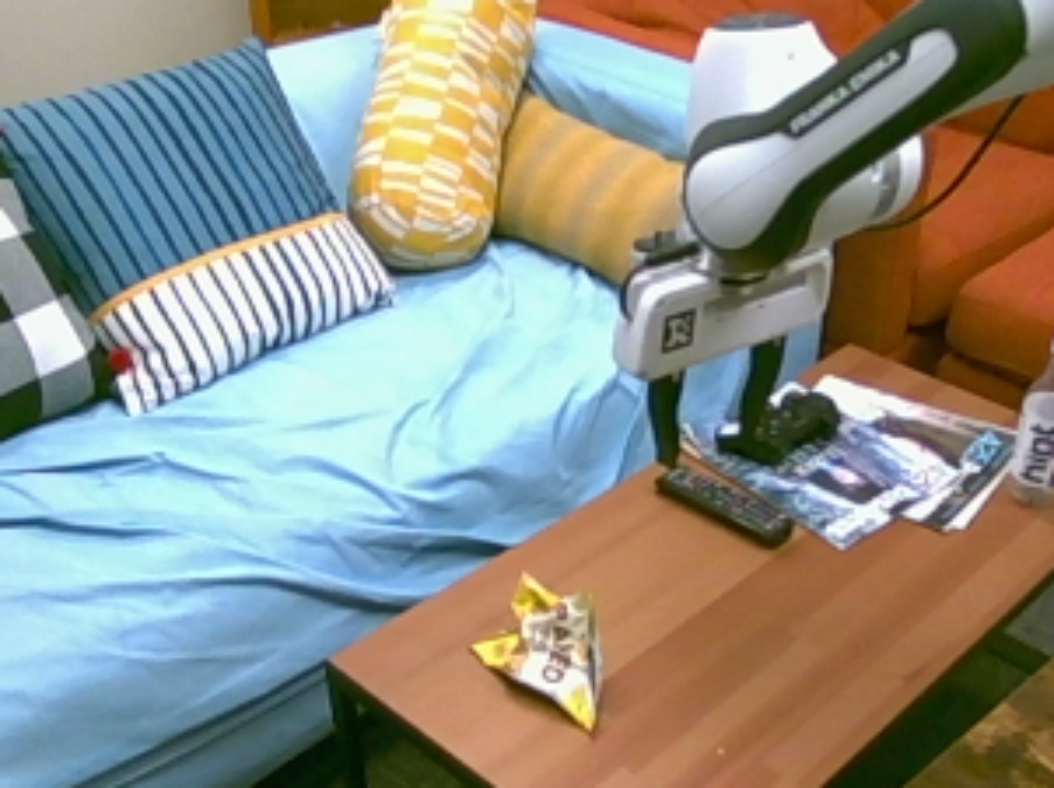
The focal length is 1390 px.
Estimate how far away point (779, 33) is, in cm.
93.8
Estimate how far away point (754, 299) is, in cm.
108.0
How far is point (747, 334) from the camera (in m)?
1.093
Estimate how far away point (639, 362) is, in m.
1.033
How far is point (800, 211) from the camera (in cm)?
85.6
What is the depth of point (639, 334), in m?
1.022
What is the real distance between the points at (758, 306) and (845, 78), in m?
0.297
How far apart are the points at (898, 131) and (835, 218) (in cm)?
10.7
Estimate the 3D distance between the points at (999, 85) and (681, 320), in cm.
32.7
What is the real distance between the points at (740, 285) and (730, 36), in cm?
18.4
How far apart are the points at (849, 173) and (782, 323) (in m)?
0.289
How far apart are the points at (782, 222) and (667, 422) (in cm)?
26.8
